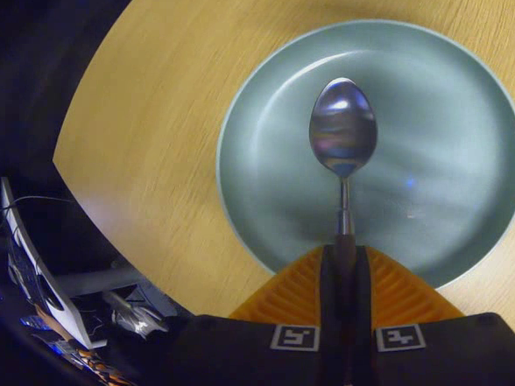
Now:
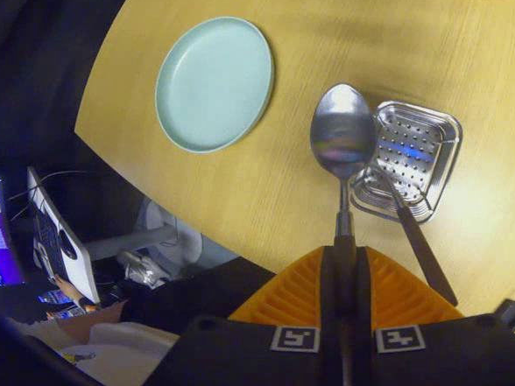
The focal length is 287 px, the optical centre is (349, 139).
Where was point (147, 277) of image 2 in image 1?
[139, 327]
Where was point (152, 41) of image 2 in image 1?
[202, 40]
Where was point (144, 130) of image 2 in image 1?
[178, 216]
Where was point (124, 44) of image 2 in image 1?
[145, 38]
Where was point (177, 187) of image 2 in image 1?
hidden
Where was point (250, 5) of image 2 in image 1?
[428, 13]
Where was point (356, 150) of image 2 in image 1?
moved
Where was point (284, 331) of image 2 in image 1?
on the gripper
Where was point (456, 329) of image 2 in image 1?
on the gripper
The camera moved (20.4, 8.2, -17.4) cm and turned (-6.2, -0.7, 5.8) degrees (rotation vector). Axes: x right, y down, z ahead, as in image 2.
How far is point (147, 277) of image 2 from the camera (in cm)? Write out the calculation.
In image 1: (139, 327)
Lens distortion: too large to triangulate
Depth ≈ 77.7 cm
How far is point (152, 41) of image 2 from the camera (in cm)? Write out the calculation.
In image 1: (202, 40)
Lens distortion: too large to triangulate
Depth ≈ 40.2 cm
